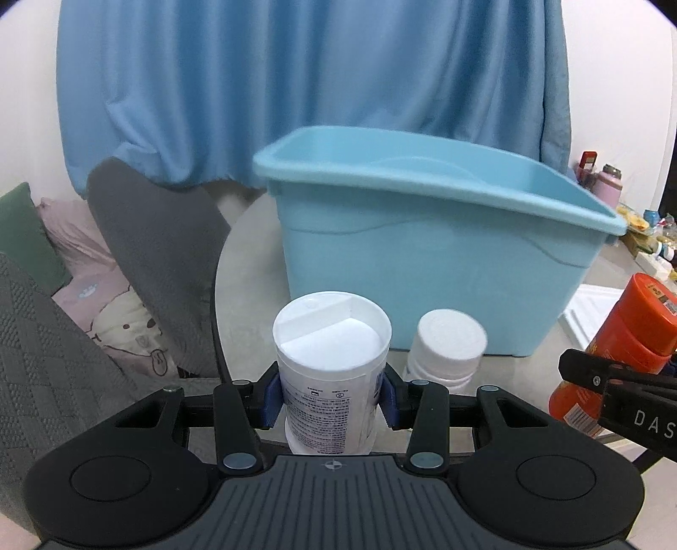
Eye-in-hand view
Would a 20 mm slot accommodate the white plastic lid seen at (325,335) widthwise?
no
Give me the direct distance from the white plastic lid seen at (325,335) to the light blue plastic tub seen at (417,224). Give it in millimetres. Roughly is fine. Tell me briefly.
125 mm or so.
Could you check which is nearer to the camera, the white plastic lid seen at (325,335) or the light blue plastic tub seen at (417,224)? Tell me briefly.
The white plastic lid sits closer.
